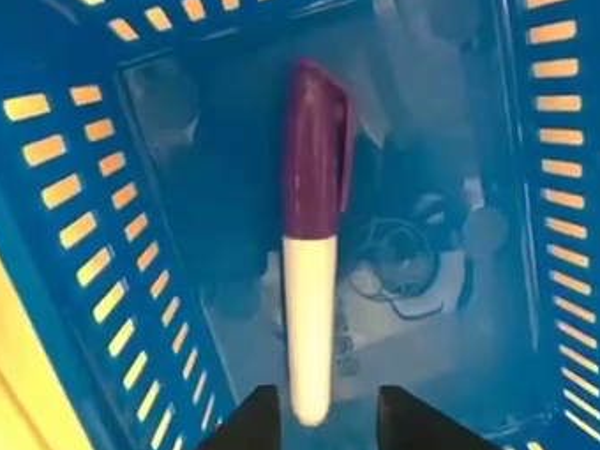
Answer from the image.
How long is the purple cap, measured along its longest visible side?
3.6 cm

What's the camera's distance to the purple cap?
12.4 cm

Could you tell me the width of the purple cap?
1.5 cm

